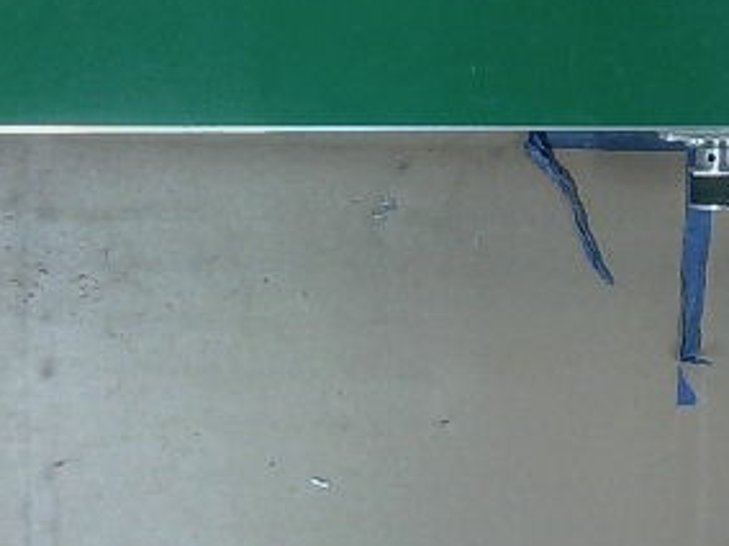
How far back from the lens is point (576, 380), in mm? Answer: 448 mm
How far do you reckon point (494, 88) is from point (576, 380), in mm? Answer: 132 mm
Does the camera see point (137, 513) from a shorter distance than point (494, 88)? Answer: no
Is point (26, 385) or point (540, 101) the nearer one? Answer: point (540, 101)
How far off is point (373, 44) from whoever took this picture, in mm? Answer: 375 mm
